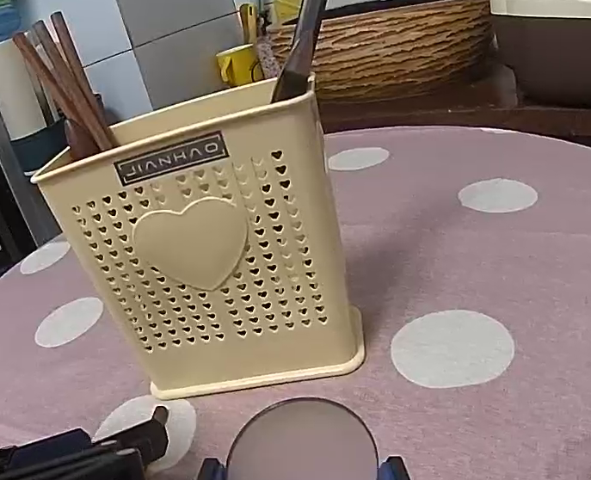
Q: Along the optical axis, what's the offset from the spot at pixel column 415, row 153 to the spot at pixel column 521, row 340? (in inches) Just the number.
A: -11.5
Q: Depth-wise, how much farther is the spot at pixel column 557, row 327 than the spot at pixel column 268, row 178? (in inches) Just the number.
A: 1.7
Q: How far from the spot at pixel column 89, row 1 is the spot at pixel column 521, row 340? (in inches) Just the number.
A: 36.3
